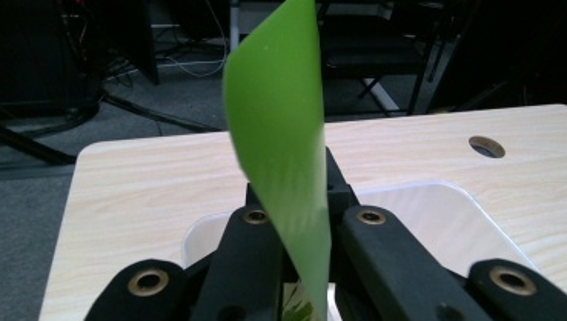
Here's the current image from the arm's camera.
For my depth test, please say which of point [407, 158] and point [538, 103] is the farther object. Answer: Point [538, 103]
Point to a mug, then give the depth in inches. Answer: I can't spot any mug.
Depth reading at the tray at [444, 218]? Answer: 11.7 inches
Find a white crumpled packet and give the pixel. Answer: I can't tell, because I don't see any white crumpled packet.
